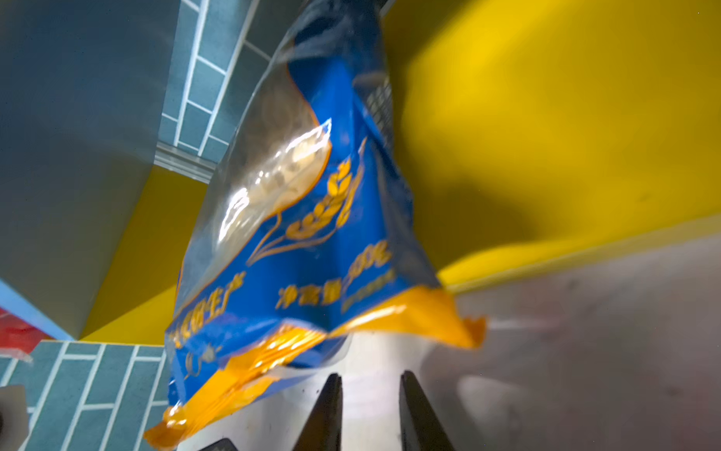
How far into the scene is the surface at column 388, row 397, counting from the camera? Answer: Close to 4.5 in.
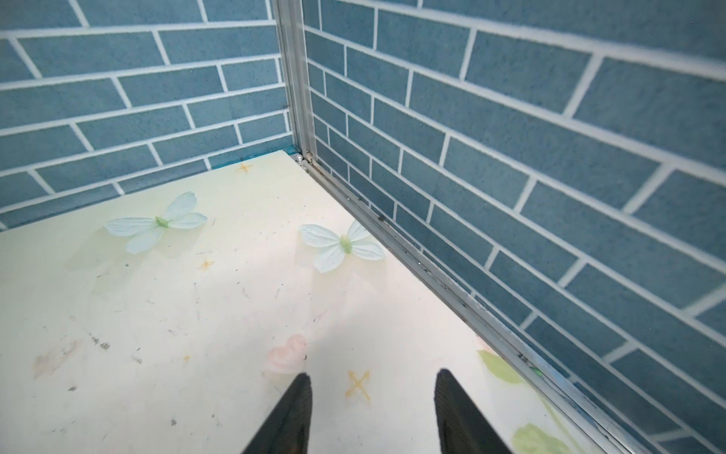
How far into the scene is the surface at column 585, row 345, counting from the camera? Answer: Close to 9.7 in.
